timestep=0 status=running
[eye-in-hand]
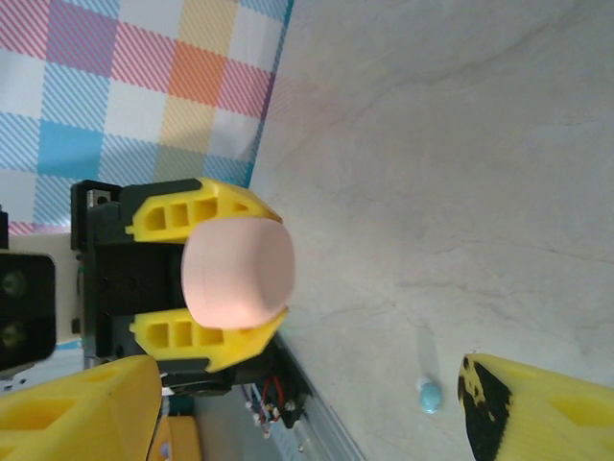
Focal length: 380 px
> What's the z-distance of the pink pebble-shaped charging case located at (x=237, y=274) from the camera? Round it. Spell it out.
thirteen centimetres
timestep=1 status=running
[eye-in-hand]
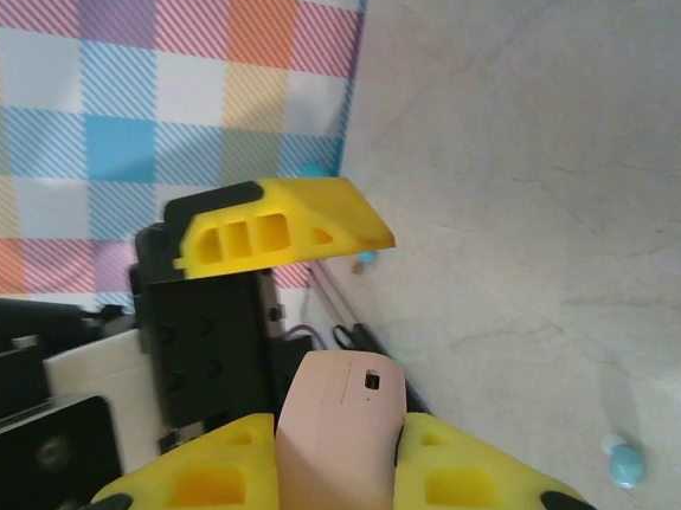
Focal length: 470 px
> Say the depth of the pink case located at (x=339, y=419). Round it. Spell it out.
nine centimetres
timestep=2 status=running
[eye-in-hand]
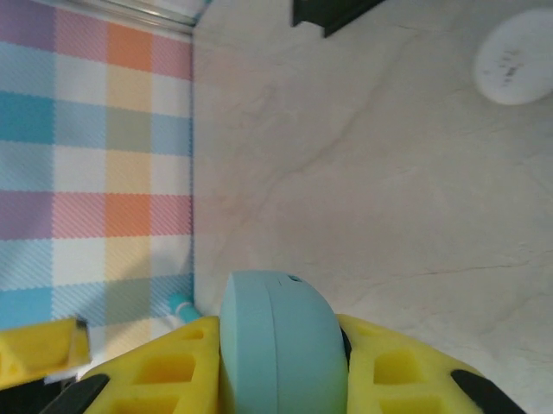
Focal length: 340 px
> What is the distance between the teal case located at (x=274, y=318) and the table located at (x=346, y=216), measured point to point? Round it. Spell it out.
twenty-six centimetres
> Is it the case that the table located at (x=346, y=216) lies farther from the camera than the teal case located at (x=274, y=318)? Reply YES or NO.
YES
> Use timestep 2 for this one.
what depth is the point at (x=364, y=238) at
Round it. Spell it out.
thirty centimetres
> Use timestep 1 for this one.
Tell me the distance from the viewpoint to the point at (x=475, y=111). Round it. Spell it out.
thirty-nine centimetres
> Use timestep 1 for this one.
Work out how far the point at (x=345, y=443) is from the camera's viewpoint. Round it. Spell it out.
eight centimetres
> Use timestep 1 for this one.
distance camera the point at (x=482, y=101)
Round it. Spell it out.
thirty-eight centimetres
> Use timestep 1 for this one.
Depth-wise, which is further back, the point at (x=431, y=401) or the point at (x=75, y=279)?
the point at (x=75, y=279)
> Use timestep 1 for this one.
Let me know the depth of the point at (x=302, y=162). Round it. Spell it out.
seventy-one centimetres
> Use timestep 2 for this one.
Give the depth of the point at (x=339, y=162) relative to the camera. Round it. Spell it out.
thirty-three centimetres
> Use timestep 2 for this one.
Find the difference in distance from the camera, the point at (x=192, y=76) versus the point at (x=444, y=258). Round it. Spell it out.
fifty-four centimetres
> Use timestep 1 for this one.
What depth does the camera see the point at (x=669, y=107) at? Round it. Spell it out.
twenty-five centimetres
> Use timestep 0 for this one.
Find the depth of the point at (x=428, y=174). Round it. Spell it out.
thirty-three centimetres
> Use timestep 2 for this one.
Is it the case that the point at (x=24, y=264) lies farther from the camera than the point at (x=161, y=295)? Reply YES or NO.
NO
